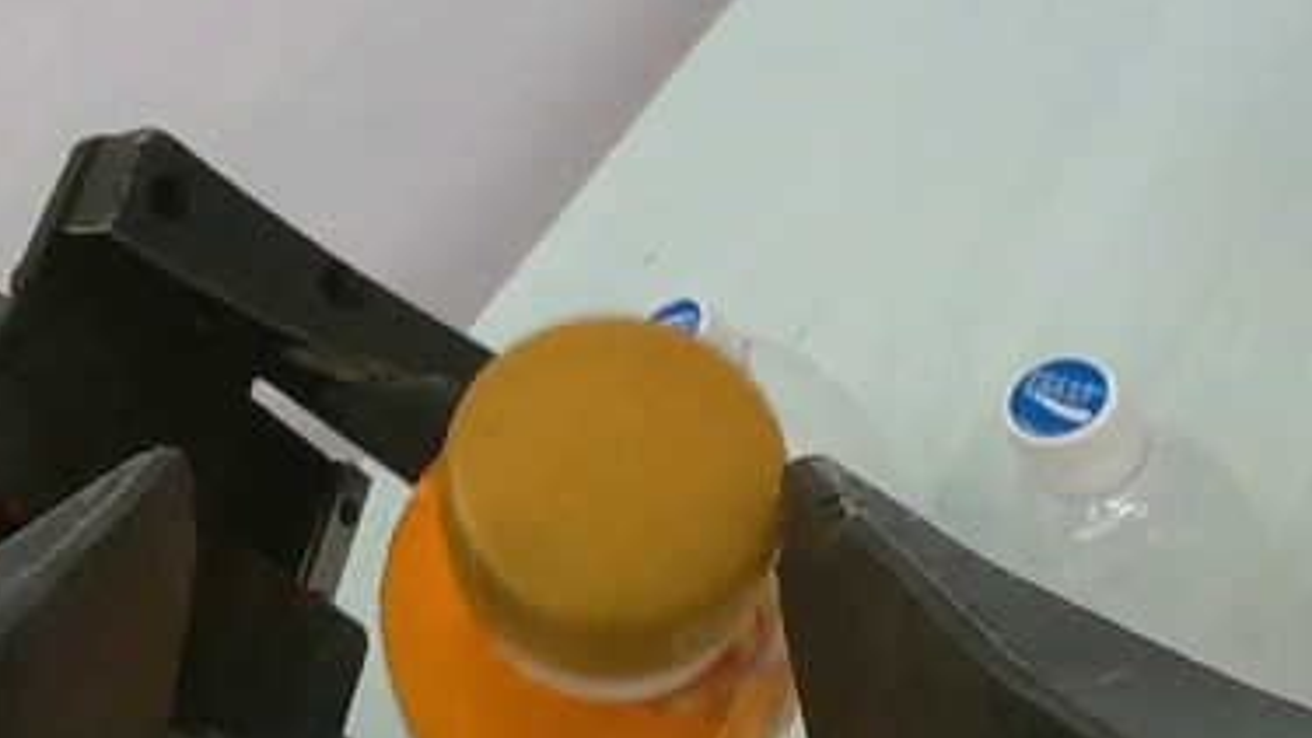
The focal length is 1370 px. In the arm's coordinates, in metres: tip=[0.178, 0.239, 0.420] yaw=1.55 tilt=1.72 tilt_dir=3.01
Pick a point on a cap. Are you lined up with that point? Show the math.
Cap: pixel (610, 449)
Going straight down, the gripper lands at: (480, 488)
Offset right in the image ≈ 0.013 m
Offset up in the image ≈ 0.001 m
Image right, in the arm's axes = (cos(yaw), sin(yaw)) = (cos(1.55), sin(1.55)) = (0.021, 1.000)
Image up, in the arm's axes = (-sin(yaw), cos(yaw)) = (-1.000, 0.021)
Move = offset right × image right + offset up × image up = 0.013 × (0.021, 1.000) + 0.001 × (-1.000, 0.021) = (-0.001, 0.013) m
Goal = tip + move = (0.178, 0.239) + (-0.001, 0.013) = (0.177, 0.252) m
Distance to move = √((-0.001)² + 0.013²) = 0.013 m
Lined up (within 0.02 m)? 0.013 < 0.02, so yes
